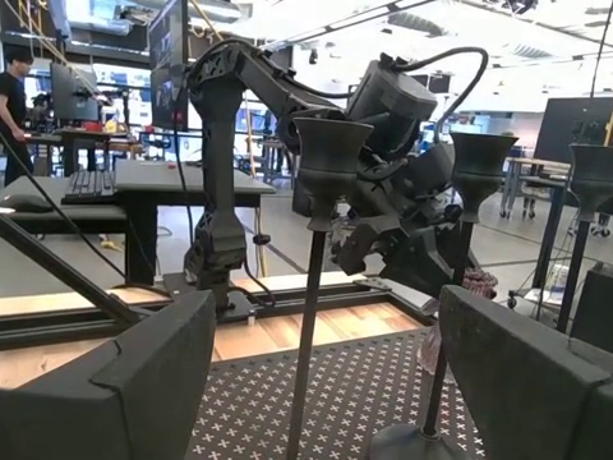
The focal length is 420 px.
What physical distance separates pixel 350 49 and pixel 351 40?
10.4cm

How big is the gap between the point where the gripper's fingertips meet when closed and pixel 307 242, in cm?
405.6

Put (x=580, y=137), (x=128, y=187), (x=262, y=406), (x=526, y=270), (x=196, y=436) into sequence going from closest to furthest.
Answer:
(x=196, y=436)
(x=262, y=406)
(x=128, y=187)
(x=580, y=137)
(x=526, y=270)

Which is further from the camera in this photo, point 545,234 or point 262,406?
point 545,234

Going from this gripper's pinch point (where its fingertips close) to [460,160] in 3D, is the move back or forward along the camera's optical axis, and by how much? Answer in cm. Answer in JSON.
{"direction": "forward", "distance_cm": 10.6}

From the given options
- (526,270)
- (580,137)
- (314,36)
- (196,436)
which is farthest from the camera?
(314,36)

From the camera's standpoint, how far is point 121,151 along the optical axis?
356.7 centimetres

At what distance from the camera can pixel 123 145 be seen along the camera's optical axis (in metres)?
3.50

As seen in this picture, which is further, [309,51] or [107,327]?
[309,51]

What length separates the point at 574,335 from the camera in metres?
2.34

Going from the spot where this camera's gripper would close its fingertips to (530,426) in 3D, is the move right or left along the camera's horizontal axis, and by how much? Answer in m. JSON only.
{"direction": "right", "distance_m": 0.033}

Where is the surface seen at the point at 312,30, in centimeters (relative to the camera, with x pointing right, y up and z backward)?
(6.6, 243.8, -505.2)

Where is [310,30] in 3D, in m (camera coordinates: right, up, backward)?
(0.050, 2.442, -5.060)

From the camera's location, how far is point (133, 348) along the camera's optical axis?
68 millimetres

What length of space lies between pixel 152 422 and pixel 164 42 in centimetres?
137.2

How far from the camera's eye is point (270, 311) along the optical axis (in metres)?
0.74

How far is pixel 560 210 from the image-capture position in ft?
9.58

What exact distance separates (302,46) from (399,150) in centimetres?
537.3

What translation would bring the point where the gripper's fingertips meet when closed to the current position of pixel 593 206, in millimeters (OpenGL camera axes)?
(167, 33, -146)

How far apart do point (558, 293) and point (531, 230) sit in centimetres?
279.3

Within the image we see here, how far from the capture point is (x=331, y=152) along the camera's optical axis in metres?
0.17

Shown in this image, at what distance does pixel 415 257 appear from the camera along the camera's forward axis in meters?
0.35

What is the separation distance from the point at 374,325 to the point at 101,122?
352.5 cm

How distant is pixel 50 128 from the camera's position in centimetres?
358.0

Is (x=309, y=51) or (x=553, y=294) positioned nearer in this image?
(x=553, y=294)

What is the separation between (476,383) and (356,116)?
33.2cm

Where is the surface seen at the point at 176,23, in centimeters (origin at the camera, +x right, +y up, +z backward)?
(-34.8, 55.2, -109.4)
